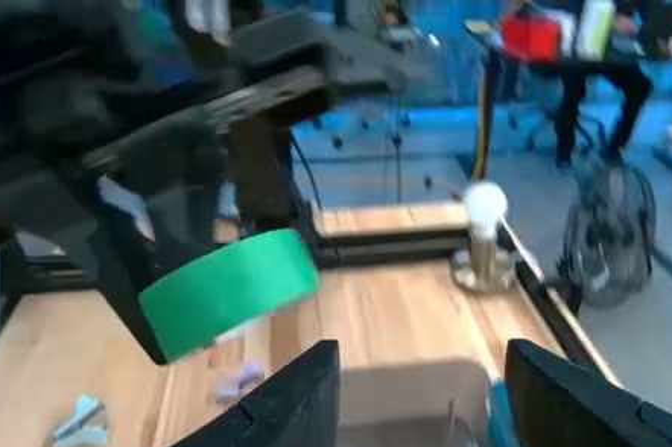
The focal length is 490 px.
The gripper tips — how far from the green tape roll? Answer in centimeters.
It's 8.0 cm.
